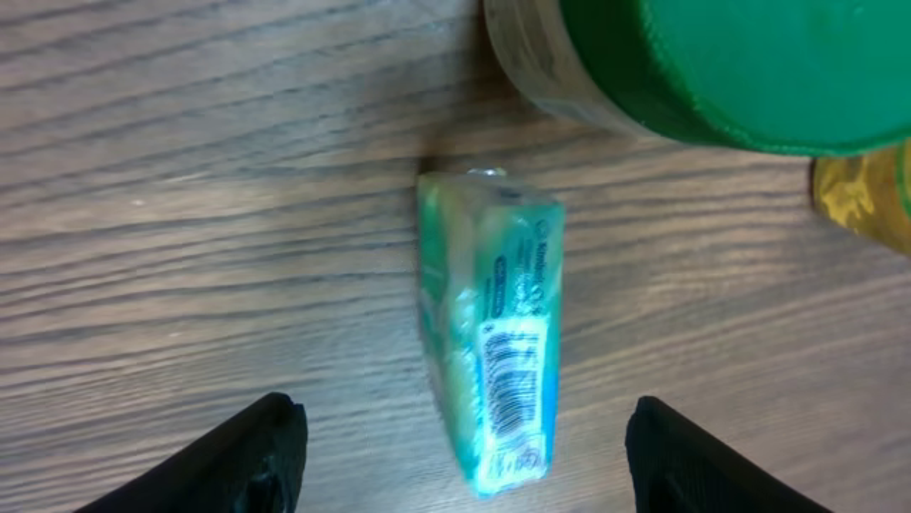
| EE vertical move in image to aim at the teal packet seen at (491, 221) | up |
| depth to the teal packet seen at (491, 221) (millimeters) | 96 |
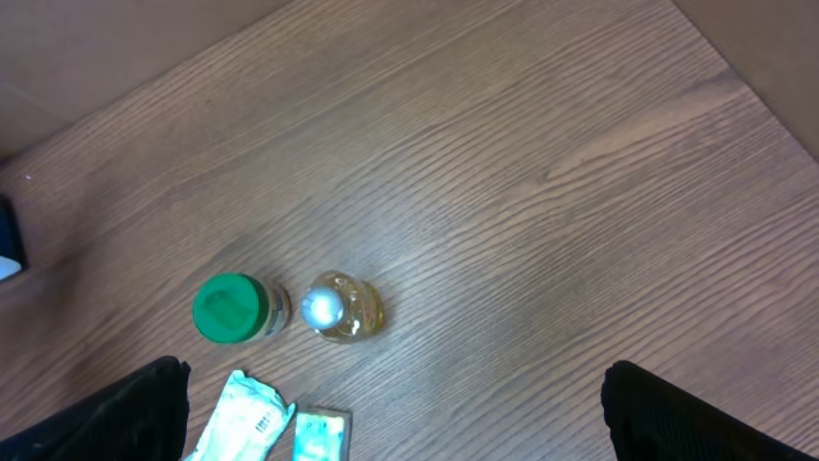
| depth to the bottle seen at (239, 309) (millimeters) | 385 |
